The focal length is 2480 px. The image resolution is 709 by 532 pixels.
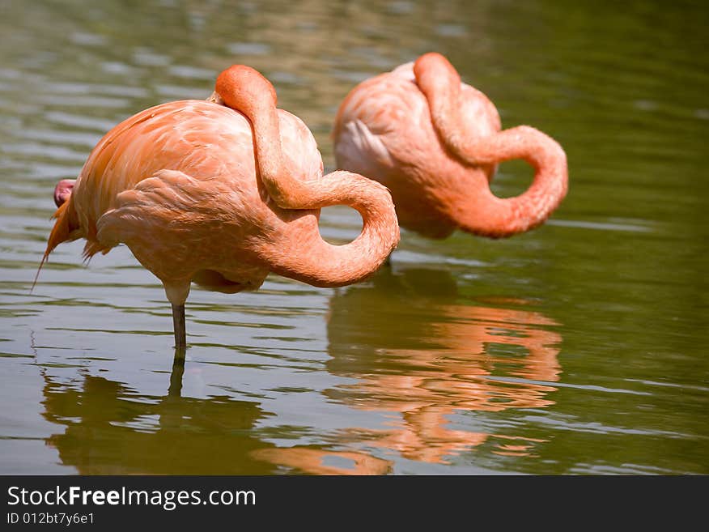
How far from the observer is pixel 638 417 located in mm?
11969

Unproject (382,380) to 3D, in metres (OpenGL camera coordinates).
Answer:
(0.14, -0.58, -12.68)

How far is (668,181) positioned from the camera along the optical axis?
22203mm

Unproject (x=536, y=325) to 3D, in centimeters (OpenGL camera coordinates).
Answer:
(109, -36, -1494)

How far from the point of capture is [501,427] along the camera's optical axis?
37.8 ft

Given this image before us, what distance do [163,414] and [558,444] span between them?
5.97 feet

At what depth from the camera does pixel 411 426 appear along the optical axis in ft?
37.4

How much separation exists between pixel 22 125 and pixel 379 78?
606 cm

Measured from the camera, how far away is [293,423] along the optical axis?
11.4m

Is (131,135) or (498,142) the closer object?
(131,135)

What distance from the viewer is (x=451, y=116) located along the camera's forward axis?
51.3ft

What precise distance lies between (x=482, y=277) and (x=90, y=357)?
4.82 m

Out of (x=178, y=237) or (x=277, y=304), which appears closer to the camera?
(x=178, y=237)

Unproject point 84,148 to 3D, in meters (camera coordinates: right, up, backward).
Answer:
(-2.30, 1.00, -21.14)

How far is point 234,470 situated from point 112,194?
2.09m

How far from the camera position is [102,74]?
1075 inches

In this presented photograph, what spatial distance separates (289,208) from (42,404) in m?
1.51

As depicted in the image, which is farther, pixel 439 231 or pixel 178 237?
pixel 439 231

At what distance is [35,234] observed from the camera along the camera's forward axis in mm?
16937

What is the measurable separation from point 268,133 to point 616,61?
77.6 ft

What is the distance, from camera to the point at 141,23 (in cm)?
3462
